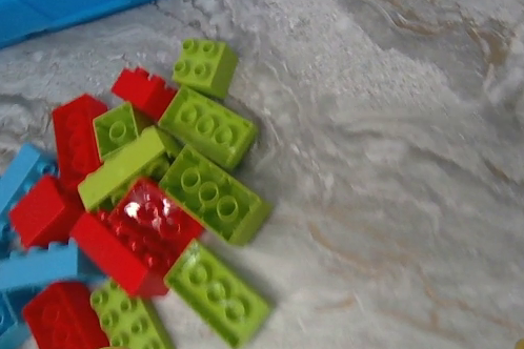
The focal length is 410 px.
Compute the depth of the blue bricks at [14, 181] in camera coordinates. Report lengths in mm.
274 mm.
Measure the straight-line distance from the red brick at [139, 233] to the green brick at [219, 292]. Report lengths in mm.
62 mm.
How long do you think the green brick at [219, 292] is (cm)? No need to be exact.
7 cm.
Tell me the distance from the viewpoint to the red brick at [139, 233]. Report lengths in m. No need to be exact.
0.25 m.
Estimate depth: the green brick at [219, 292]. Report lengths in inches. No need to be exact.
9 in.
